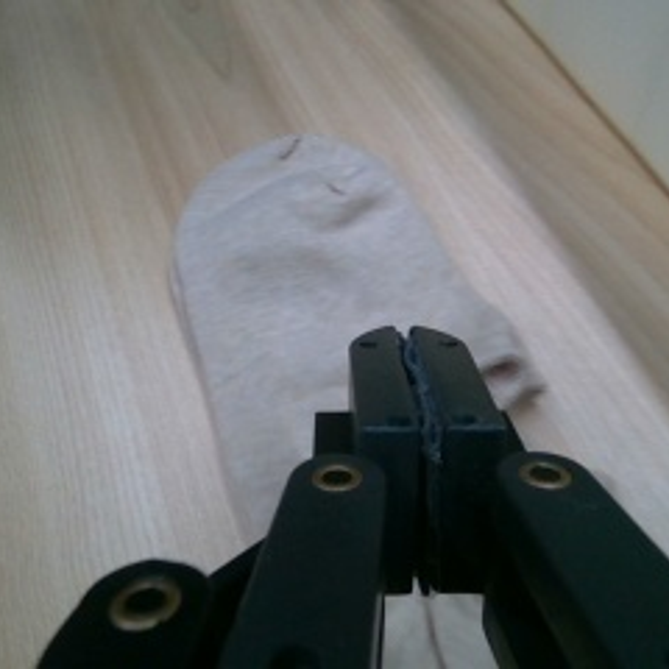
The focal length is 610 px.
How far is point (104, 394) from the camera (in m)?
0.18
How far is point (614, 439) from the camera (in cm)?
16.0
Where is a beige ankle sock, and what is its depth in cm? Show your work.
Position in the image: (294, 266)
Endpoints: (195, 373), (444, 248)
Apparent size = √((444 − 195)² + (373 − 248)²) = 279 px
Physical size ≈ 8.6 cm
Depth = focal length × physical size / apparent size = 610 × 8.6 / 279 = 18.8 cm
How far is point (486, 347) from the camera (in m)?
0.17
